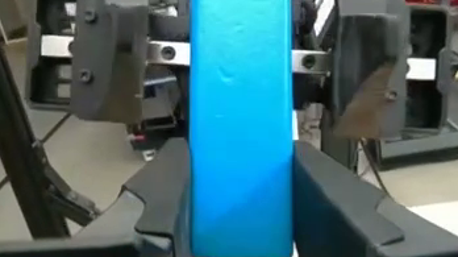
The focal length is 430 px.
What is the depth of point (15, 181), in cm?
49.2
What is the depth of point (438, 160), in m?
2.207
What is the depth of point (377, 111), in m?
0.163
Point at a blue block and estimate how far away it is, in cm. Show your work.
Location: (242, 82)
Edges: (190, 99), (291, 99)
Size in the image = 291 - 190 = 101 px
Actual size ≈ 2.2 cm
Distance from the camera = focal length × actual size / size in the image = 430 × 2.2 / 101 = 9.4 cm
